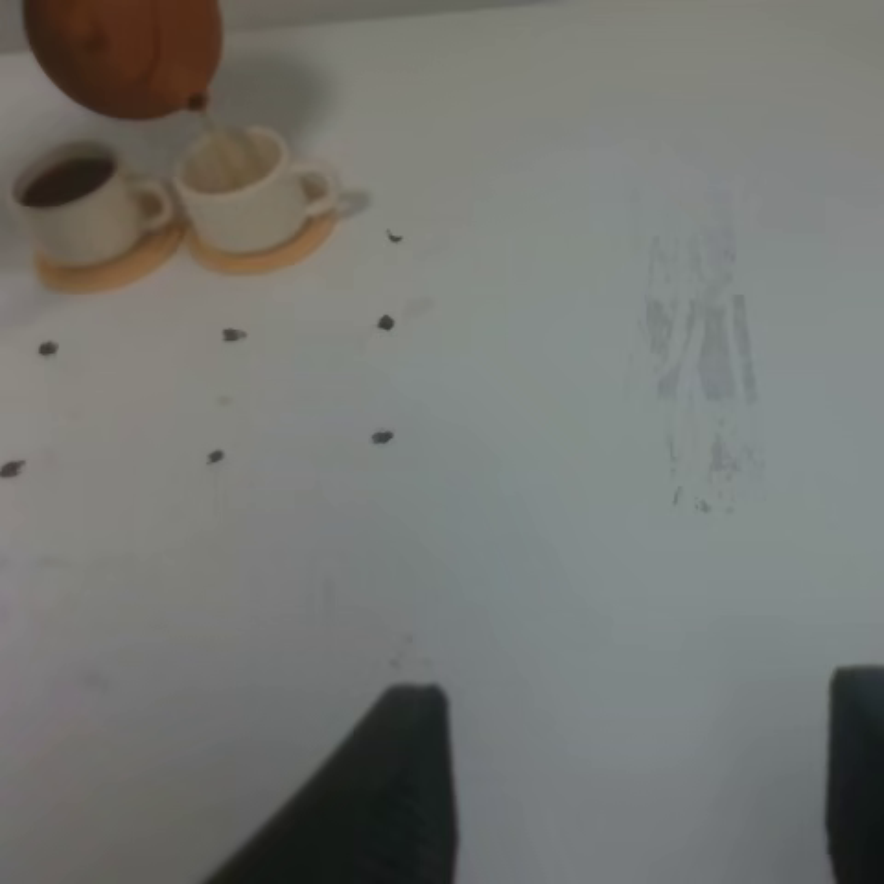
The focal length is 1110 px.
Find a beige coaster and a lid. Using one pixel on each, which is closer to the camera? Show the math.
Beige coaster: pixel (157, 247), depth ≈ 56.2 cm
Lid: pixel (133, 59), depth ≈ 47.6 cm
Comparison: 47.6 < 56.2
Closer: lid
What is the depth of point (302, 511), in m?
0.450
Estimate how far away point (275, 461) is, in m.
0.470
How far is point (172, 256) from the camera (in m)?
0.566
